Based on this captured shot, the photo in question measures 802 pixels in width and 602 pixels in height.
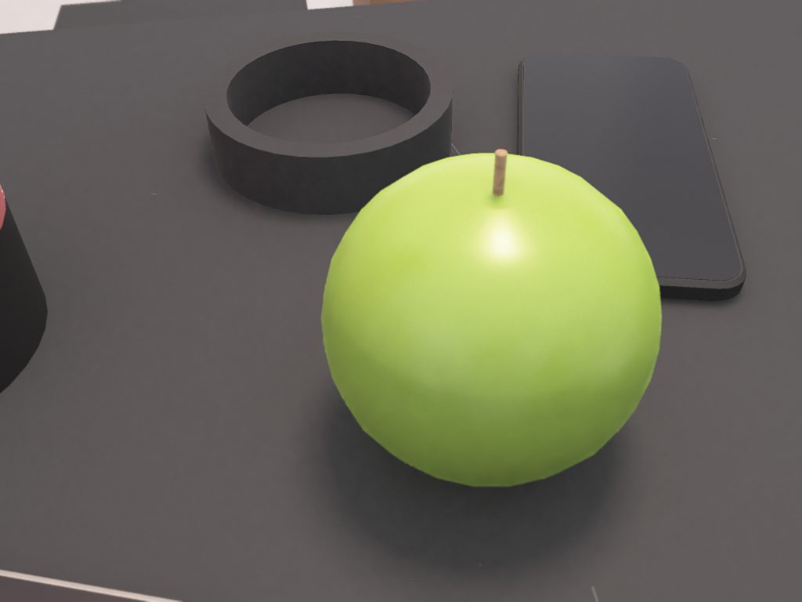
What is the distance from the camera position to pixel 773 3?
42.0 cm

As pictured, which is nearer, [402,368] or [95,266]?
[402,368]

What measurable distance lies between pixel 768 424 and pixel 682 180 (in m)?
0.102

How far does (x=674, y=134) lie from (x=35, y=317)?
23.2cm

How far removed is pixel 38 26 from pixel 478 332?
2640mm

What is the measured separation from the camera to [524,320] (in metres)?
0.169

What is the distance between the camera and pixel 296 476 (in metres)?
0.220

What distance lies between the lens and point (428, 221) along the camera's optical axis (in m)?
0.180

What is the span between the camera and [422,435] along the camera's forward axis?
181mm

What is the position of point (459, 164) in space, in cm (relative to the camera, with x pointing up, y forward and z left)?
(3.1, 19.5, -1.3)

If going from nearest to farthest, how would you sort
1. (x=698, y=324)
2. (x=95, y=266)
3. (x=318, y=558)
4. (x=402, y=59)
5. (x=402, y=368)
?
(x=402, y=368)
(x=318, y=558)
(x=698, y=324)
(x=95, y=266)
(x=402, y=59)

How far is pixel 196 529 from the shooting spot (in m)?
0.209

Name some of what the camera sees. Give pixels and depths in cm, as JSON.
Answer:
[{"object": "phone", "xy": [637, 158], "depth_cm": 30.9}]

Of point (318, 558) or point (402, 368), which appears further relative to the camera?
point (318, 558)

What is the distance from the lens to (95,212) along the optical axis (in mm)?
304

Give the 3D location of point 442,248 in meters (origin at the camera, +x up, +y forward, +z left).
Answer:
(0.011, 0.175, -0.008)

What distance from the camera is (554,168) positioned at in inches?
7.81

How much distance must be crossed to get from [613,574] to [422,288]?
8.4 cm
